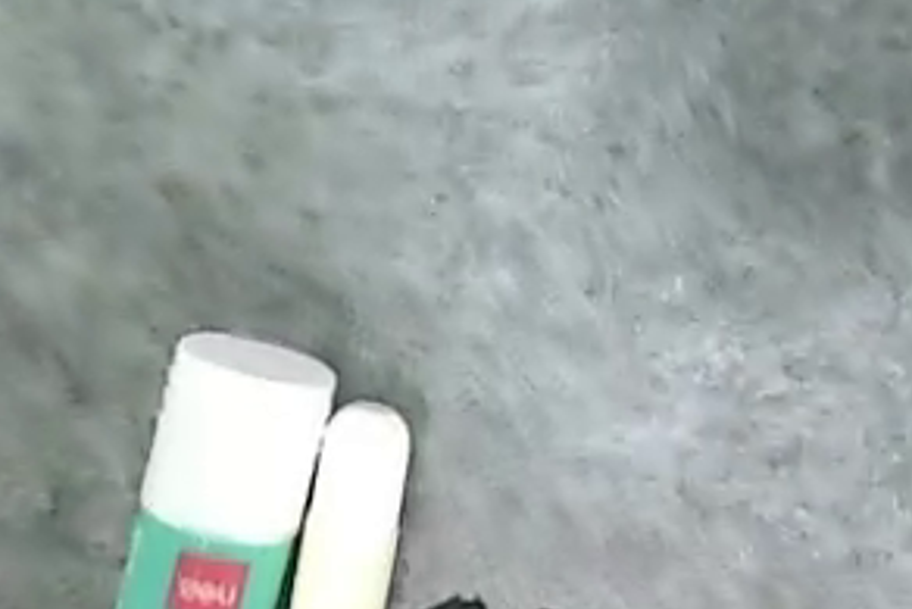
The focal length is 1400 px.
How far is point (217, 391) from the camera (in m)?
0.174
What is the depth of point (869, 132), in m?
0.172
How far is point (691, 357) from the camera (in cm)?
18.0
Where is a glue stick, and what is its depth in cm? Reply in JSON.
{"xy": [201, 579], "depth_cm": 17.7}
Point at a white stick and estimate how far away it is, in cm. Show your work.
Pixel: (338, 544)
Edge pixels: (300, 542), (395, 560)
Span in pixels = sqrt((395 - 300)^2 + (560 - 542)^2) = 97 px
True span ≈ 1.2 cm
Depth = focal length * true span / span in pixels = 1400 * 1.2 / 97 = 17.3 cm
